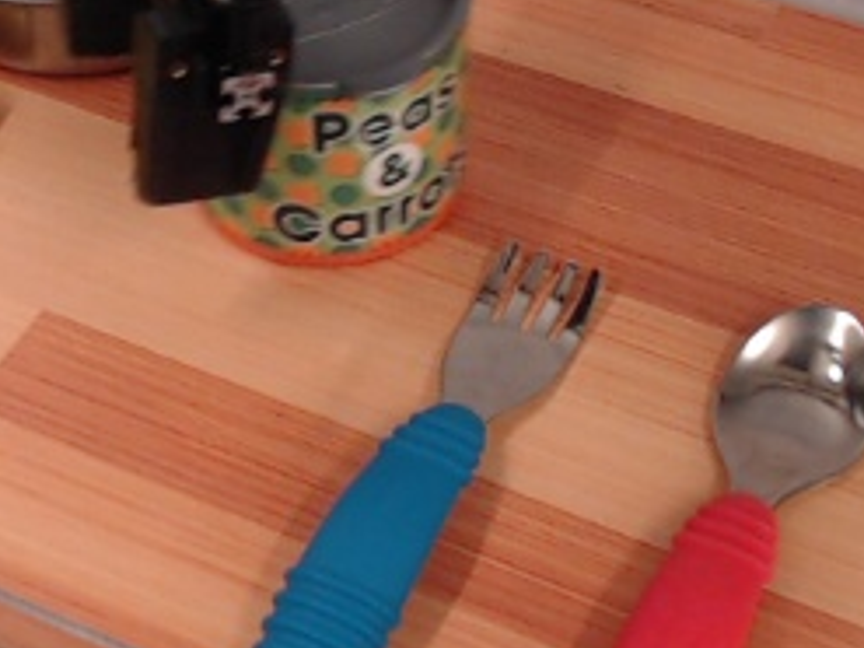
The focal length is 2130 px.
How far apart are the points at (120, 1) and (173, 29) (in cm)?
7.8
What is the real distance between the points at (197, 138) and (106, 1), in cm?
6.1
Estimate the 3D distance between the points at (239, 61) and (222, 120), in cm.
3.0
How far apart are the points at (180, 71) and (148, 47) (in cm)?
0.8
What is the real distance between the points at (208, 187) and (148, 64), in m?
0.038
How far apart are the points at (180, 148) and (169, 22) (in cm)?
3.4
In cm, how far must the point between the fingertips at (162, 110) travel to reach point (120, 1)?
3.0
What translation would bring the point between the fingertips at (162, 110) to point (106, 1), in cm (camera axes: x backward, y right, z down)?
-1.1, -1.3, -2.5
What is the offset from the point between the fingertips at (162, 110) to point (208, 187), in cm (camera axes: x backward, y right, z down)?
2.6, 1.1, 1.7
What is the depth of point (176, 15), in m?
0.405
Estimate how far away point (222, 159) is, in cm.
43.5
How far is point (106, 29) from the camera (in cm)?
48.0
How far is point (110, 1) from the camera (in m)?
0.475
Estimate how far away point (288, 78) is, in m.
0.415
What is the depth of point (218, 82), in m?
0.400
